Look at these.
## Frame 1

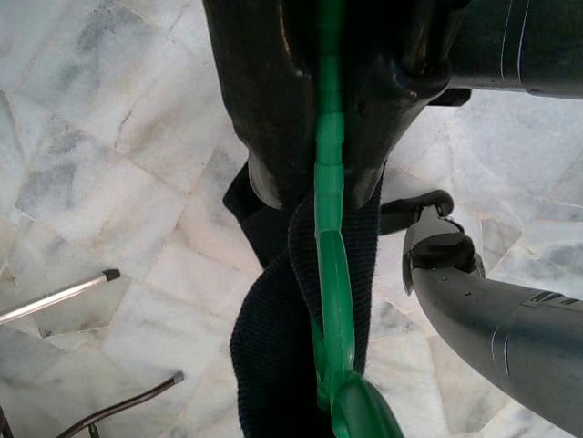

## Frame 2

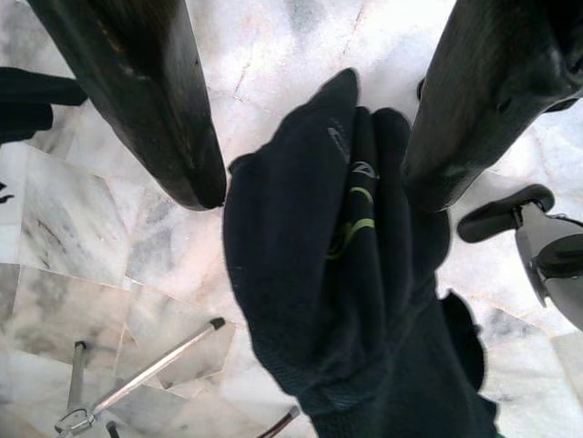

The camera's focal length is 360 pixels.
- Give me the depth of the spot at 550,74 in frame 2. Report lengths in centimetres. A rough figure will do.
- Approximately 7 cm.
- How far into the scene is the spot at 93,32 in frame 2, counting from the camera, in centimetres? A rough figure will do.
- Looks like 6 cm.
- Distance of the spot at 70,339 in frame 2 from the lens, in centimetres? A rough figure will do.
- Depth: 103 cm.
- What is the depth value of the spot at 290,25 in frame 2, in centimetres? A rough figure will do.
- Around 71 cm.
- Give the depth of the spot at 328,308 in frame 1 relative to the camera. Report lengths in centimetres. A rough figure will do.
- I'd estimate 7 cm.
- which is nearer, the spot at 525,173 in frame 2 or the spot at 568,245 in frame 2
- Closer: the spot at 568,245 in frame 2
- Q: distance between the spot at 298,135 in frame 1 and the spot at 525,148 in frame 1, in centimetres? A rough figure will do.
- Best guess: 82 cm.
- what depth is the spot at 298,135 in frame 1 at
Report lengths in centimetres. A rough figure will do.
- 6 cm.
